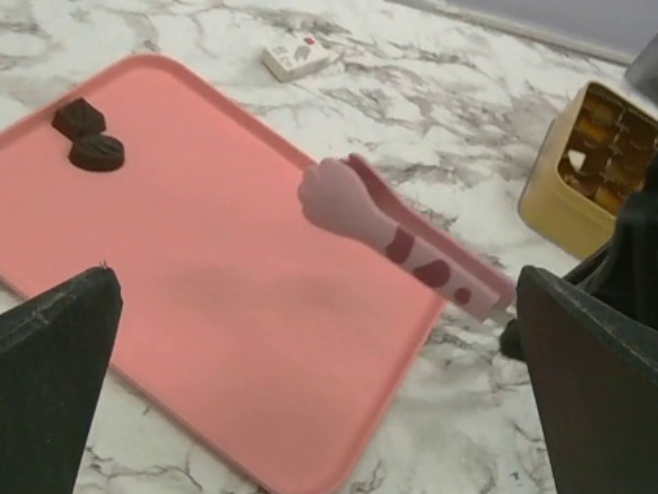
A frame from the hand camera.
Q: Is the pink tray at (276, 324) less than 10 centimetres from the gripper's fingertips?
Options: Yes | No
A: No
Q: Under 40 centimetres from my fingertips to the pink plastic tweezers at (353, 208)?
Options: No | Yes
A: Yes
